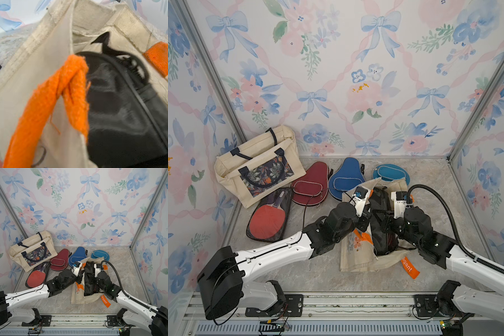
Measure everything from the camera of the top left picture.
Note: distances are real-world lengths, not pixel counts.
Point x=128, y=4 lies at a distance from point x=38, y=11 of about 0.381 m.
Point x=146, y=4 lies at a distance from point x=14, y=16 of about 0.471 m.
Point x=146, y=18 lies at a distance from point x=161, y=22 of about 0.067 m.
